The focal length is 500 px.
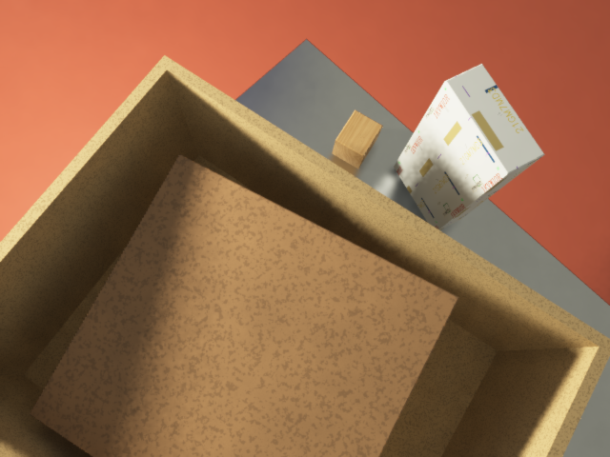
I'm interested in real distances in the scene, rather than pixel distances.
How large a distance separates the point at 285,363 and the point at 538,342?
0.219 m

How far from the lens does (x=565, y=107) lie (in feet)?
4.409

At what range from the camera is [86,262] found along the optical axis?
0.460 meters

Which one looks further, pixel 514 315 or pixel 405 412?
pixel 405 412

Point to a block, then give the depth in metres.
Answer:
(356, 139), 0.529 metres

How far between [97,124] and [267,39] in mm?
500

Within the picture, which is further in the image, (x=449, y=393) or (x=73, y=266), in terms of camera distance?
(x=449, y=393)

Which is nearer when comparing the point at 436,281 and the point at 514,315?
the point at 514,315

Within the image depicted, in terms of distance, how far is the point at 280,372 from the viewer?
0.358m

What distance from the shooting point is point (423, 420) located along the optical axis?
491 millimetres

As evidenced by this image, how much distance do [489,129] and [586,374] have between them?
7.45 inches

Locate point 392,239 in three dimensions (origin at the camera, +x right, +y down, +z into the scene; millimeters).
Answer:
(73, 9, 415)

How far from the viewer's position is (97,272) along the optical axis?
1.626ft

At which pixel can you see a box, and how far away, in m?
(464, 149), 0.410 m

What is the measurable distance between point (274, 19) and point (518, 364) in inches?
46.61

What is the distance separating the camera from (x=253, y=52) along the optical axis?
133.4cm

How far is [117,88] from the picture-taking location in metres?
1.286

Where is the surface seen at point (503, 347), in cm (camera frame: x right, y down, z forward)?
(19.7, 11.8, 49.0)

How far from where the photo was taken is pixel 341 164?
1.838 feet
